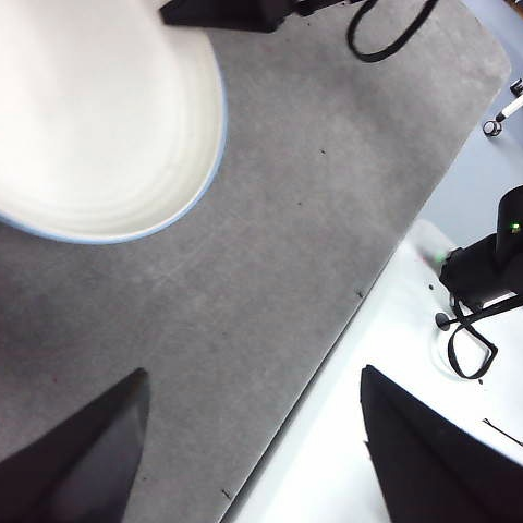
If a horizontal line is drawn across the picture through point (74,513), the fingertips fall above it.
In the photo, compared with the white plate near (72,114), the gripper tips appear lower.
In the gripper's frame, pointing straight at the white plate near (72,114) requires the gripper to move up.
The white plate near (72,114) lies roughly 25.0 centimeters from the fingertips.
